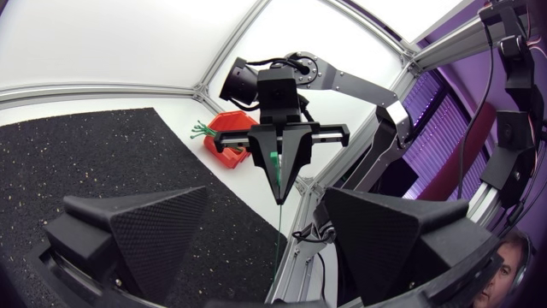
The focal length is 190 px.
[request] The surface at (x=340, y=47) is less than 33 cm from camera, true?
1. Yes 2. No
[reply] 2
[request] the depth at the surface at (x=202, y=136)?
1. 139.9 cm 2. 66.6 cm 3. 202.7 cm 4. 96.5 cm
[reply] 2
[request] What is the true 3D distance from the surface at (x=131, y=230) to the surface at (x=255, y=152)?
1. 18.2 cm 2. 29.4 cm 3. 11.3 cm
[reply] 1
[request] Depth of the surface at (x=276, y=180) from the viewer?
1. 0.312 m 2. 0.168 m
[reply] 2
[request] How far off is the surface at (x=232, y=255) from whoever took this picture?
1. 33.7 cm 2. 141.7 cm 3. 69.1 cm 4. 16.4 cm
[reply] 1
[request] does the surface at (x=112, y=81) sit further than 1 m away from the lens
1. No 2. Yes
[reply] 1
